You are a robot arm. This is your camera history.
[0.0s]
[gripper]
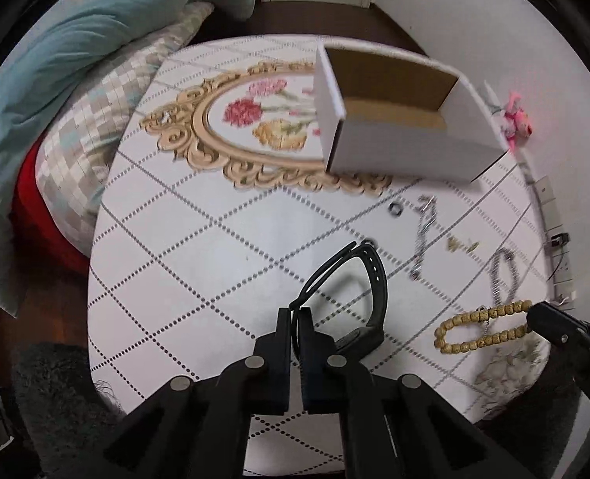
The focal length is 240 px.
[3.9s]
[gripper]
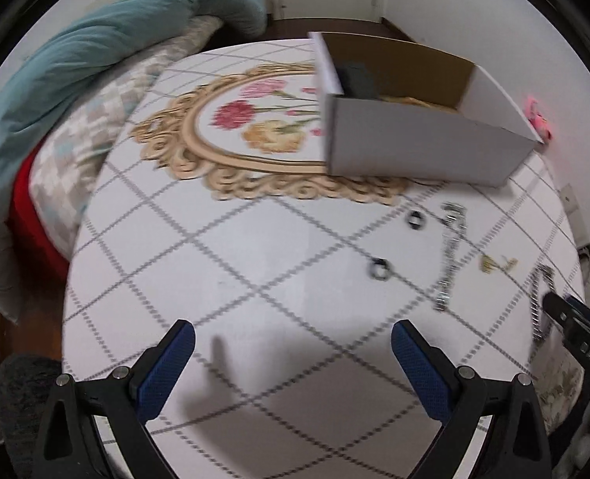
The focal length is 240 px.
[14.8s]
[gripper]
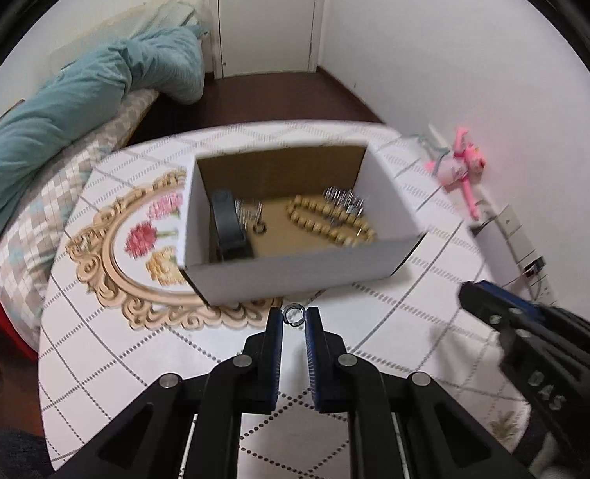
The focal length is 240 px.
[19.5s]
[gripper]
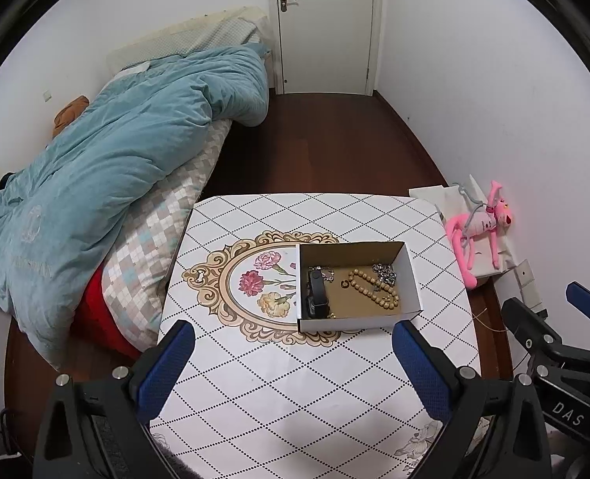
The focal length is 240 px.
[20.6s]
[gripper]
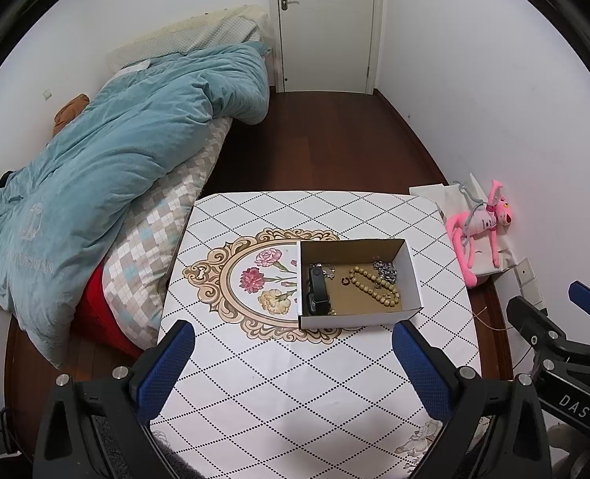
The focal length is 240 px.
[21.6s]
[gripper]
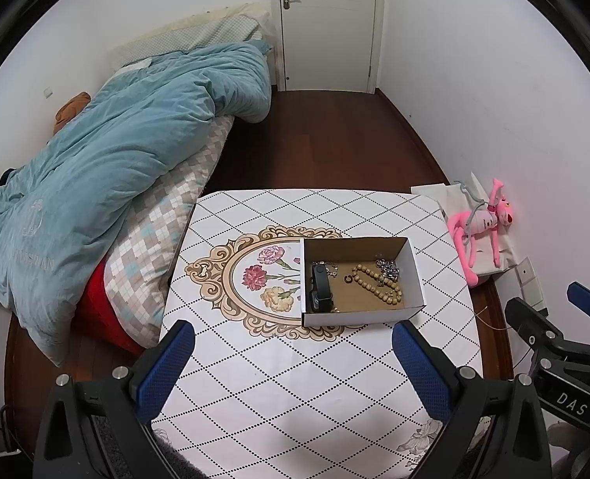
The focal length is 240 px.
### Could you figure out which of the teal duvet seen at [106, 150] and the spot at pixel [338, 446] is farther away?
teal duvet seen at [106, 150]

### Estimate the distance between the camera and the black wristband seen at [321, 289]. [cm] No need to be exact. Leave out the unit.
34

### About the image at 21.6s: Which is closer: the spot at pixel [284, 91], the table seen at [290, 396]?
table seen at [290, 396]

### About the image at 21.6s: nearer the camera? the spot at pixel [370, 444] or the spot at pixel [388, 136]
spot at pixel [370, 444]

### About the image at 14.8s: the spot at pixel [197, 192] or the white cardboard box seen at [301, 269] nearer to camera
white cardboard box seen at [301, 269]

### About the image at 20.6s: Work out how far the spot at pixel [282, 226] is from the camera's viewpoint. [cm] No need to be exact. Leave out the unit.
48

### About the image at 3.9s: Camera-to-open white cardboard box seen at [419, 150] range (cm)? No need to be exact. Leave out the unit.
13

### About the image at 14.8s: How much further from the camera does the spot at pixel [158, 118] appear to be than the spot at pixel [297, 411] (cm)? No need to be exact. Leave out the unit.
114

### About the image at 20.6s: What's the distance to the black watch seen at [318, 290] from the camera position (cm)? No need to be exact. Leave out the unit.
34

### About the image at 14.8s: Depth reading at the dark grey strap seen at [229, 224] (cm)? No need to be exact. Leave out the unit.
19

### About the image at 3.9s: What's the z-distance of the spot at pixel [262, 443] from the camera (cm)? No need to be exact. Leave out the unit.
11

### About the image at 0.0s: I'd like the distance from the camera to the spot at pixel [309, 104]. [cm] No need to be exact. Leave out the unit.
26

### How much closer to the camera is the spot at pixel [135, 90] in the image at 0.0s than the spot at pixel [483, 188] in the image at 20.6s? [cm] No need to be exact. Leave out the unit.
54

